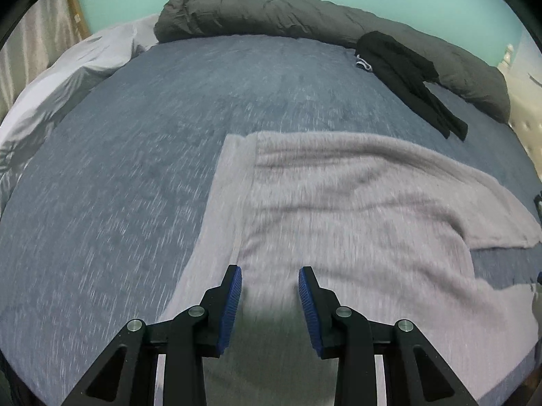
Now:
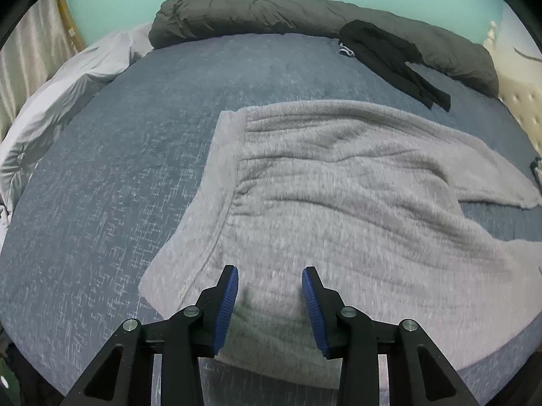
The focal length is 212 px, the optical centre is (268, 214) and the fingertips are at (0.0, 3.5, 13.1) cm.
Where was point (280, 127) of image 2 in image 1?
[296, 164]
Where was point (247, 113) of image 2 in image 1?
[258, 143]
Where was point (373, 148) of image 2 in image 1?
[395, 196]
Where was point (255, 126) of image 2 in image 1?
[267, 161]
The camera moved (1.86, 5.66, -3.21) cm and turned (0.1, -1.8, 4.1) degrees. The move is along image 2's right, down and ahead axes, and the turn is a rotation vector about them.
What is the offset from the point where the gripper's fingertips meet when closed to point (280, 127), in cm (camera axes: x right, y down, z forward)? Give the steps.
In image 1: (296, 164)
Lens distortion: too large to triangulate
Estimated depth ≈ 26.3 cm
Right of the camera ≈ 1.5 cm
Down from the camera ≈ -11.4 cm
Offset = (right, down, depth) - fingertips = (1.5, -11.4, 26.3) - (0.0, 3.5, 13.1) = (1.5, -14.9, 13.2) cm
If I closed now, would that point be between the fingertips? no
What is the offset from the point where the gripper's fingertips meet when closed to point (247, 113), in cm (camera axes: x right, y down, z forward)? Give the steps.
In image 1: (258, 143)
Lens distortion: too large to triangulate
Estimated depth ≈ 26.6 cm
Right of the camera ≈ -2.9 cm
Down from the camera ≈ -13.9 cm
Offset = (right, down, depth) - fingertips = (-2.9, -13.9, 26.6) - (0.0, 3.5, 13.1) = (-2.9, -17.4, 13.5) cm
If I closed now, would that point be between the fingertips? no
